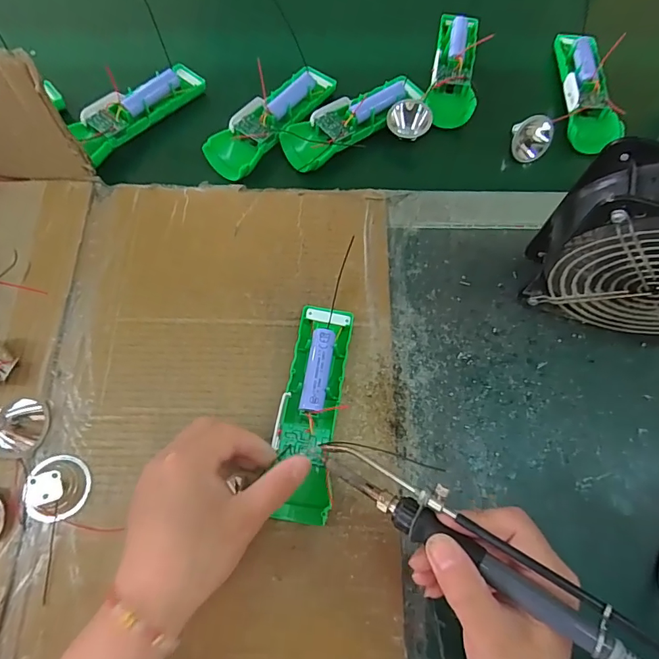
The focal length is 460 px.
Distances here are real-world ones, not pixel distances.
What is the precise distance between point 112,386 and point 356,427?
194mm

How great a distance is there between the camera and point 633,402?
14.31 inches

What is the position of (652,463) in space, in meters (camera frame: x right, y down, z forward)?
(0.245, 0.102, 0.347)

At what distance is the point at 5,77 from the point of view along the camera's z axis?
0.320m

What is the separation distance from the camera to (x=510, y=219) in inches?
16.15

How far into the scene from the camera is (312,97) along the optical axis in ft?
1.432

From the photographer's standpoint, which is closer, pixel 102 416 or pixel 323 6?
pixel 102 416

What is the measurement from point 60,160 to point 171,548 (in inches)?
13.06

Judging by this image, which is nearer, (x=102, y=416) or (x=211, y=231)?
(x=102, y=416)

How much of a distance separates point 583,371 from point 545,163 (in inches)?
8.04

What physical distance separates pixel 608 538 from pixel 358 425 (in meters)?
0.199

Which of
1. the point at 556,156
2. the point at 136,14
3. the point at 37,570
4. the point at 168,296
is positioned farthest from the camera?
the point at 136,14

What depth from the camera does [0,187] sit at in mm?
410

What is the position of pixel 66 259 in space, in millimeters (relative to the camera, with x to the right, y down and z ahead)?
(-224, -60, 390)

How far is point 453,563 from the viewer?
9.27 inches

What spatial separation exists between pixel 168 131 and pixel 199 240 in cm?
16.8

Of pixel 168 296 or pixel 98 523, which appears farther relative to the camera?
pixel 168 296

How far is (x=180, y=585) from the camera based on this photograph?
232 millimetres

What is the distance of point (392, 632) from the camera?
306 millimetres

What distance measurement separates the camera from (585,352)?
379 millimetres

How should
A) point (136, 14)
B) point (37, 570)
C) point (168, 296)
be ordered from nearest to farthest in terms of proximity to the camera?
point (37, 570), point (168, 296), point (136, 14)

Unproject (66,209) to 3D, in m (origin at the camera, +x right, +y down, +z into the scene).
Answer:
(-0.233, -0.106, 0.404)

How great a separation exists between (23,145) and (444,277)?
1.215ft
